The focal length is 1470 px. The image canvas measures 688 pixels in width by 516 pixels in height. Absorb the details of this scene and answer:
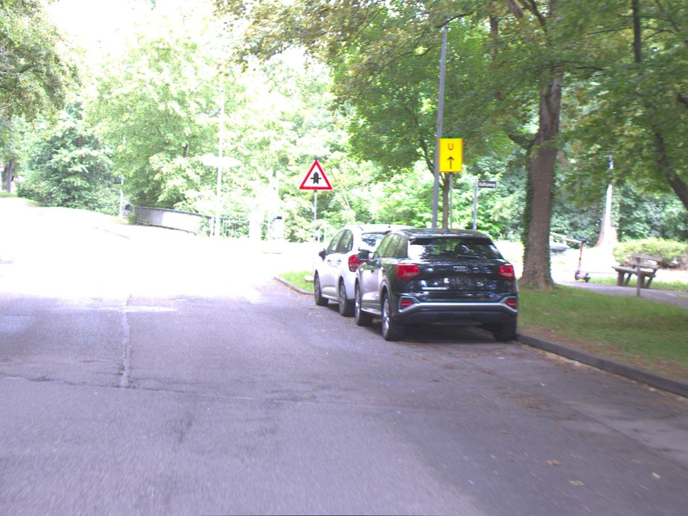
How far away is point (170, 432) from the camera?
36.8 feet

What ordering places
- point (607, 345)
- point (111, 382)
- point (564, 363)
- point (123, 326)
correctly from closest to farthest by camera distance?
point (111, 382) → point (564, 363) → point (607, 345) → point (123, 326)

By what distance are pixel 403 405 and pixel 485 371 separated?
3330 millimetres

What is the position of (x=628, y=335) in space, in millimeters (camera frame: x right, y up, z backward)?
(3914, -1063, -20382)

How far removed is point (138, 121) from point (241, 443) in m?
64.4

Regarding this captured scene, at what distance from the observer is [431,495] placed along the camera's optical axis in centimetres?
857

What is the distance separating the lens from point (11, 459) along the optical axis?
975cm

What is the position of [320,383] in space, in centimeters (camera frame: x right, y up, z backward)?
(-24, -125, -1477)

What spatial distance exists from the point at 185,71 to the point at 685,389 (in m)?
62.2

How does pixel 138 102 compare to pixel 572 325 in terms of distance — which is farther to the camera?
pixel 138 102

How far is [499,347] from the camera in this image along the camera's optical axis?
19330mm

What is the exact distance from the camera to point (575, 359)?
1782 centimetres

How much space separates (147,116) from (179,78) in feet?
11.4

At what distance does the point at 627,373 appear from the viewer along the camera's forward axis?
1567 centimetres

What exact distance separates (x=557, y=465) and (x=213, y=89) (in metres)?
65.5

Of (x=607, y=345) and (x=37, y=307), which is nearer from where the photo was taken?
(x=607, y=345)

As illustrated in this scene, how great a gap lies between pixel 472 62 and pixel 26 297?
16365 mm

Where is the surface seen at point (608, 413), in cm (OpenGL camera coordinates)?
(225, -131, -1257)

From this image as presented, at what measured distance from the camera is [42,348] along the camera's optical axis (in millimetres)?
18186

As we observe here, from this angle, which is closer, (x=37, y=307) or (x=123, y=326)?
(x=123, y=326)

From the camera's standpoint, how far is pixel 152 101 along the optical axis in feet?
247

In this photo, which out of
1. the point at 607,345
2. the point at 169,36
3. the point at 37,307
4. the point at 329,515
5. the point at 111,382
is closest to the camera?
the point at 329,515

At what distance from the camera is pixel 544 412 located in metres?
12.5
